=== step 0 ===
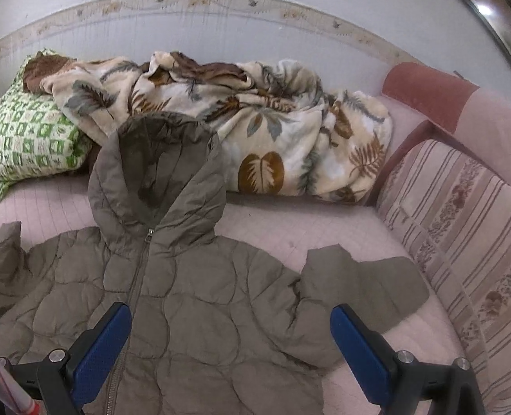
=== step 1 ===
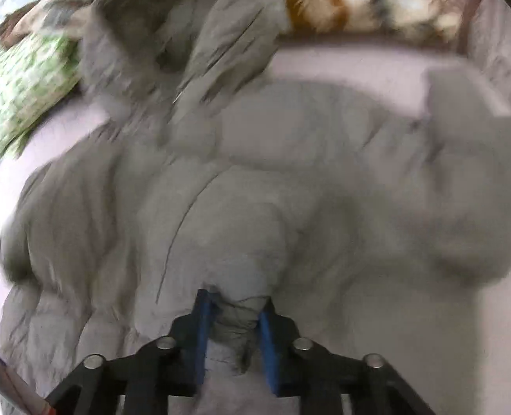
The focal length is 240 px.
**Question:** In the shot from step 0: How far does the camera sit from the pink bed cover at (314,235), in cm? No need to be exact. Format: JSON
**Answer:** {"estimate_cm": 55}

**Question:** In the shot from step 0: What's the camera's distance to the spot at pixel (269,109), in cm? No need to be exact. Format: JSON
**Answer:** {"estimate_cm": 62}

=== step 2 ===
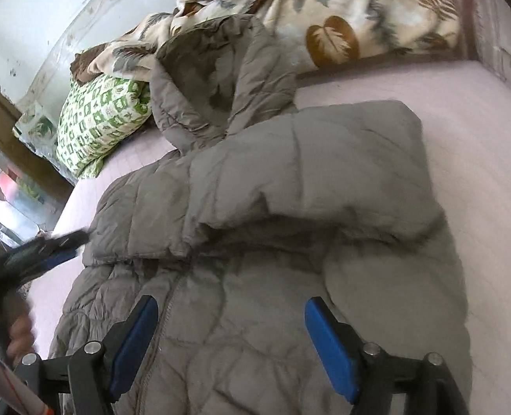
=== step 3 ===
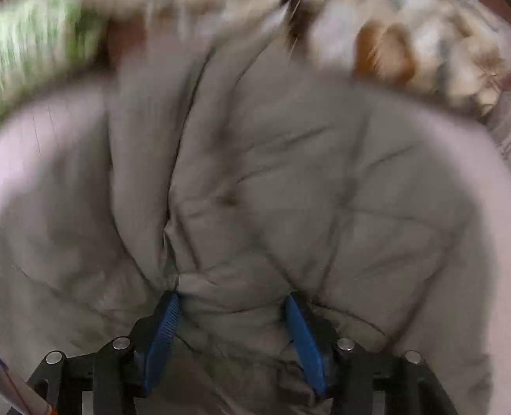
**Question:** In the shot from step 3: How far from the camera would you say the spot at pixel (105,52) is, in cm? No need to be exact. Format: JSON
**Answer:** {"estimate_cm": 30}

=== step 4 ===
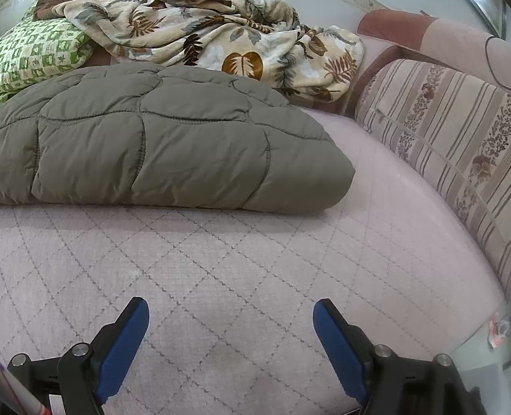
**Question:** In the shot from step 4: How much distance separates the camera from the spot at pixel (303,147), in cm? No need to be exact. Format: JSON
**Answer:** {"estimate_cm": 21}

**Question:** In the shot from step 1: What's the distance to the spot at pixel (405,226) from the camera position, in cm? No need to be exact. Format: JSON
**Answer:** {"estimate_cm": 15}

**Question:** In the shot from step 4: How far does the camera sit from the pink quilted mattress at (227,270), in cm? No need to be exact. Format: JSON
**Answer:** {"estimate_cm": 17}

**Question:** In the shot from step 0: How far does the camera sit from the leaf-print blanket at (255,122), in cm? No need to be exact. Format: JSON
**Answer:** {"estimate_cm": 58}

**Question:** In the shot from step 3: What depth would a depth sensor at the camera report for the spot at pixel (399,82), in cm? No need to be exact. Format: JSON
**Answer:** {"estimate_cm": 31}

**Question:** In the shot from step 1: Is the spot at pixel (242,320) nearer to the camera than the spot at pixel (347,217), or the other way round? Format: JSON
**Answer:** {"estimate": "spot at pixel (242,320)"}

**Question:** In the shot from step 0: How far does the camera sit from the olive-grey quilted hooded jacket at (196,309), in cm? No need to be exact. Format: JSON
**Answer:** {"estimate_cm": 32}

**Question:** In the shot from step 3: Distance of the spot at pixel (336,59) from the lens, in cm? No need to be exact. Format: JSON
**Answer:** {"estimate_cm": 31}

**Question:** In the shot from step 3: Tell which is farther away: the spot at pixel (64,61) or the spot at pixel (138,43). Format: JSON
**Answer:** {"estimate": "spot at pixel (138,43)"}

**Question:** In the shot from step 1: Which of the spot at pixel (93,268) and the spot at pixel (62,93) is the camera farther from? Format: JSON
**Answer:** {"estimate": "spot at pixel (62,93)"}

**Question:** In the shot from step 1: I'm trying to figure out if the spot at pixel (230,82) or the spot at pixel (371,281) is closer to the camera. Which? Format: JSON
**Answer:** {"estimate": "spot at pixel (371,281)"}

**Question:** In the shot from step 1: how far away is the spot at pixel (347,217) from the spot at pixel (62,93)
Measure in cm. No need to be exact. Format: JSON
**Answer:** {"estimate_cm": 55}

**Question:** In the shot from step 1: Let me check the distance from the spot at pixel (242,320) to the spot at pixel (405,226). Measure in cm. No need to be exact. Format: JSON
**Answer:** {"estimate_cm": 13}

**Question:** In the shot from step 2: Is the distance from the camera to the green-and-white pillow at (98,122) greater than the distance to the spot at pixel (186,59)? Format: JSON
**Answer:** {"estimate": true}

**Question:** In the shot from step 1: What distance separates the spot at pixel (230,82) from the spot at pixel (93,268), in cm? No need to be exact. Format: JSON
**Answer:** {"estimate_cm": 24}

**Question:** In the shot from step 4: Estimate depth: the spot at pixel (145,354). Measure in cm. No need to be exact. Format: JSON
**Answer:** {"estimate_cm": 11}

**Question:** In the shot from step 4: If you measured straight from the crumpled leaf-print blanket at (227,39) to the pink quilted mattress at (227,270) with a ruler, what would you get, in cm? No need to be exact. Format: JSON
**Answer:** {"estimate_cm": 65}

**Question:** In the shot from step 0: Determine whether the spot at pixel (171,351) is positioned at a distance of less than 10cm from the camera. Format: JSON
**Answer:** {"estimate": false}

